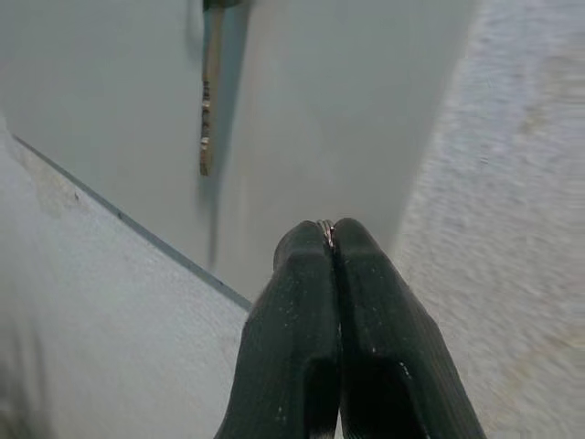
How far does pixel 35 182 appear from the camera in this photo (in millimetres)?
261

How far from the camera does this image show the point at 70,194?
9.03 inches

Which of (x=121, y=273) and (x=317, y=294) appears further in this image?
(x=121, y=273)

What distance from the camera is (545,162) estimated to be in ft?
0.262

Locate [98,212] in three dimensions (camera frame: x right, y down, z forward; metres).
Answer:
(-0.113, -0.002, 0.213)

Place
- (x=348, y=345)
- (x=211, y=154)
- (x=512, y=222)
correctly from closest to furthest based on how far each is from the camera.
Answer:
(x=348, y=345), (x=512, y=222), (x=211, y=154)

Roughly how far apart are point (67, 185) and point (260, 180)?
0.555 ft

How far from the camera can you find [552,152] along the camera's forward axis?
78 millimetres

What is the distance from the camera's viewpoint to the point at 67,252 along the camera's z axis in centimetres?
26.7

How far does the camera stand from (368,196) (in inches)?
4.04

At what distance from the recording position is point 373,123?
3.77 inches

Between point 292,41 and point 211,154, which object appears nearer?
point 292,41

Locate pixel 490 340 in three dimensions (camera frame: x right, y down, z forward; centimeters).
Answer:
(5.2, 3.3, 9.7)

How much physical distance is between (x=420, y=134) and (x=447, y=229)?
0.082 feet

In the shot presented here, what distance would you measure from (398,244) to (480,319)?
2.9 centimetres

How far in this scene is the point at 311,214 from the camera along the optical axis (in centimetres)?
11.8

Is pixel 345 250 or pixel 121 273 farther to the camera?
pixel 121 273

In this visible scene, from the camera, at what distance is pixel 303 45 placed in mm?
101

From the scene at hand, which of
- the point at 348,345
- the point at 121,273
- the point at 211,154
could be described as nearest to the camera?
the point at 348,345

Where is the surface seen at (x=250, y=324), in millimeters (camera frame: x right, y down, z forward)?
(-7, 19, 64)

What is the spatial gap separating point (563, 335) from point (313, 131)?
8.0cm

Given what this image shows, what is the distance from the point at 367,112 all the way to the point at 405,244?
0.036 meters
